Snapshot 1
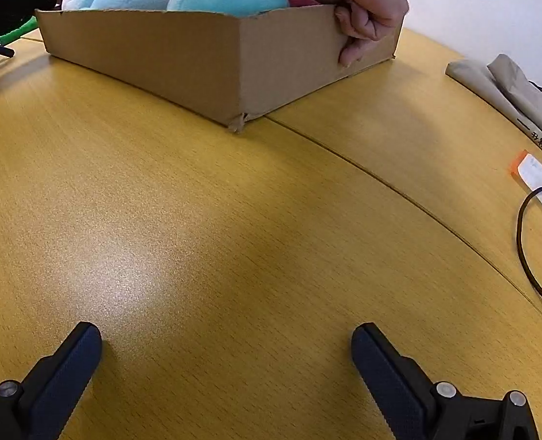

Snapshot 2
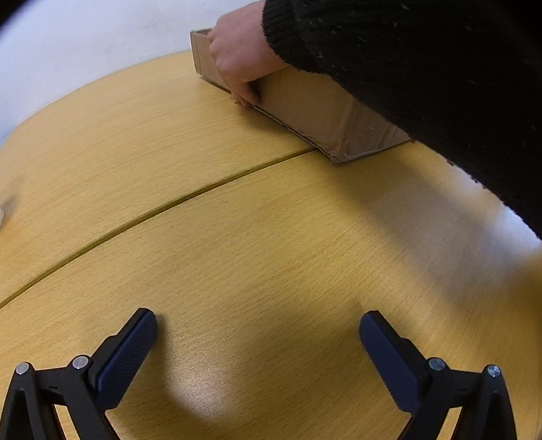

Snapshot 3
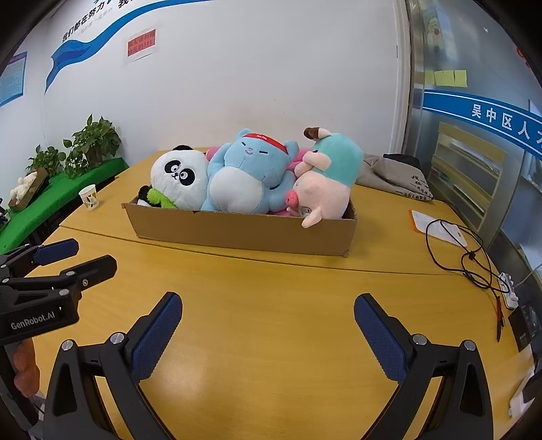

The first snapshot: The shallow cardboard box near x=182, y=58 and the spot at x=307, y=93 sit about 11.2 centimeters from each other.
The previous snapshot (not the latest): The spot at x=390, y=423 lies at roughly 8.6 centimeters from the camera.
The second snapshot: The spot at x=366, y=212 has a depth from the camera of 18.6 centimeters.
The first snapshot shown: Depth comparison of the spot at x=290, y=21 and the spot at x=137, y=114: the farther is the spot at x=137, y=114.
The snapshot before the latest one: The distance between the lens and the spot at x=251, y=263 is 15.2 centimeters.
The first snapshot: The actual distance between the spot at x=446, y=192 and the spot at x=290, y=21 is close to 15.4 centimeters.
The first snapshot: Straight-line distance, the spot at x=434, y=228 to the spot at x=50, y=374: 19.3 centimeters.
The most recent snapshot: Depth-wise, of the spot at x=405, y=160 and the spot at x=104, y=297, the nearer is the spot at x=104, y=297.
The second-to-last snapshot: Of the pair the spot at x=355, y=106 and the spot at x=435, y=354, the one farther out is the spot at x=355, y=106.
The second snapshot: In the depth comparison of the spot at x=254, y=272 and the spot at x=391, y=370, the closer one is the spot at x=391, y=370.
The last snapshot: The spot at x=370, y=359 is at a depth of 20.4 centimeters.
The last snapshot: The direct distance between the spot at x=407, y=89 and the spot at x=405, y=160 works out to 38.9 centimeters.
